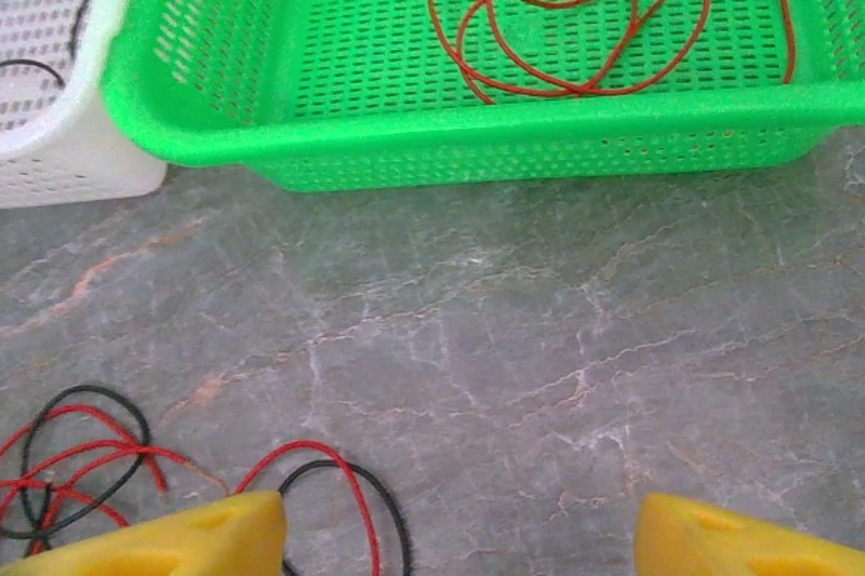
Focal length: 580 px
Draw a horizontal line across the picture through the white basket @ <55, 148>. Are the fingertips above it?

No.

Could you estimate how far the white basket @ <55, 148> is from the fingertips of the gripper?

274 mm.

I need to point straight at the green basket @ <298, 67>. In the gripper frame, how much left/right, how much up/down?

103 mm left, then 47 mm up.

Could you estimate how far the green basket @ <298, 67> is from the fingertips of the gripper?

344 mm.

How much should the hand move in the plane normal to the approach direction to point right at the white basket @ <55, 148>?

187 mm left, then 21 mm up.

